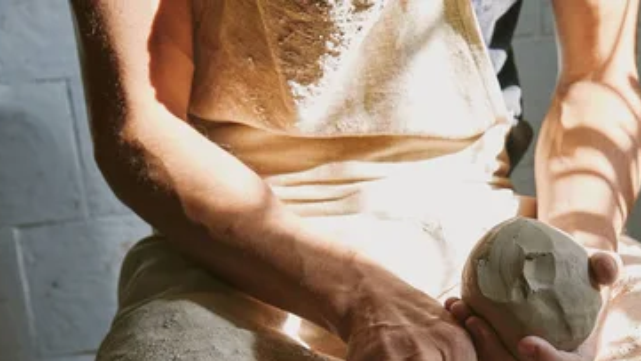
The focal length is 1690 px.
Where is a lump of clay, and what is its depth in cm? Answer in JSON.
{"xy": [531, 285], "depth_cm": 124.7}
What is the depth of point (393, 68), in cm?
149.0
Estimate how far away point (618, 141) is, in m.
1.58
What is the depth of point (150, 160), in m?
1.43
